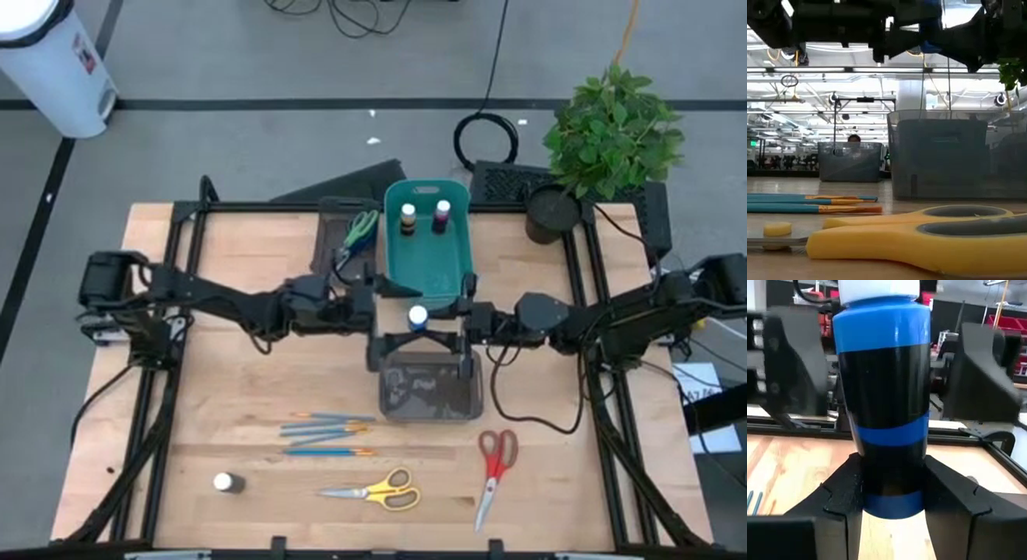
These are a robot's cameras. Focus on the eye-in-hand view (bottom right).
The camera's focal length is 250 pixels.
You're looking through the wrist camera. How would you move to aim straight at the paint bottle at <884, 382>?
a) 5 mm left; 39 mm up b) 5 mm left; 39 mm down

a)

